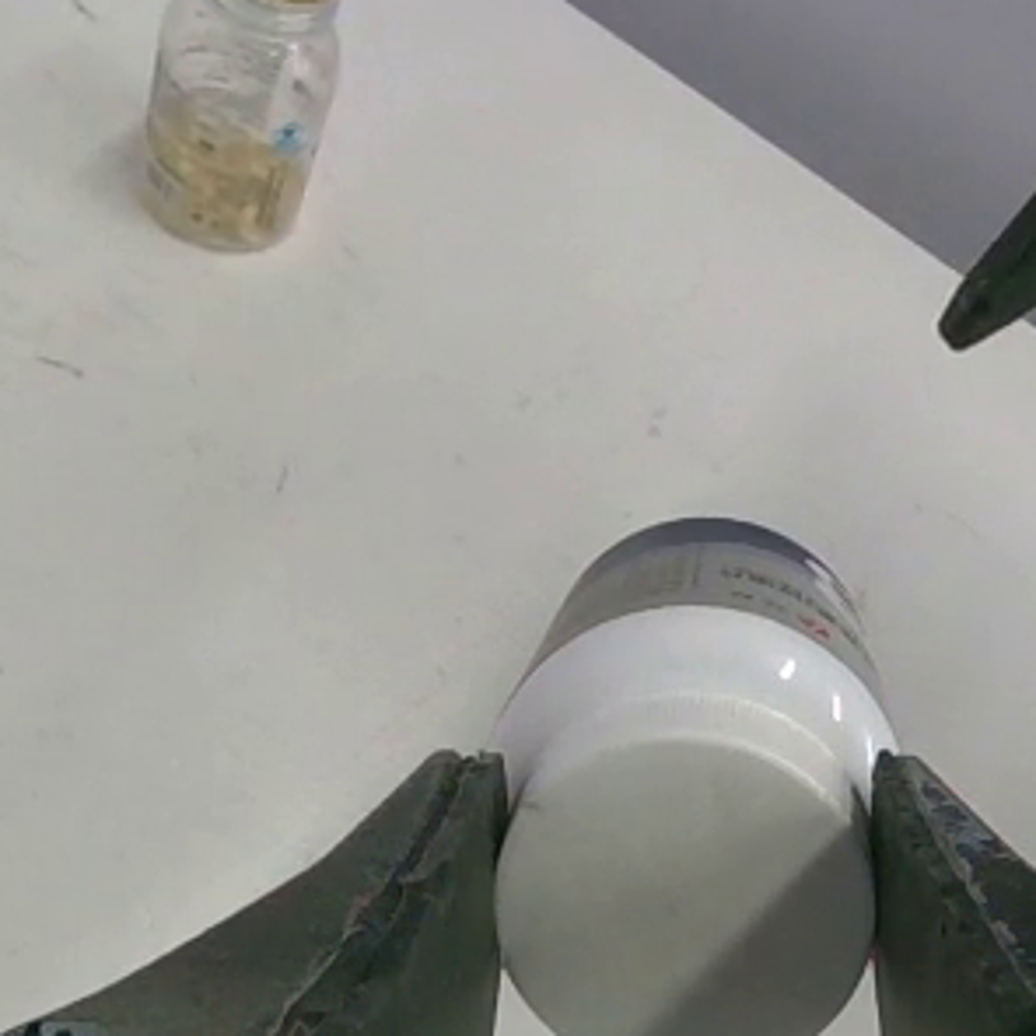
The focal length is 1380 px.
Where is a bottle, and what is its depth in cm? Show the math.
Location: (250, 29)
Opposite edges: (158, 60), (330, 94)
Size in pixels = sqrt((330 - 158)**2 + (94 - 60)**2) = 175 px
Actual size ~ 4.8 cm
Depth = focal length * actual size / size in pixels = 1380 * 4.8 / 175 = 37.9 cm
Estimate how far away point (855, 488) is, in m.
0.51
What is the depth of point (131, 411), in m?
0.39
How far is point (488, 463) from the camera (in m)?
0.44
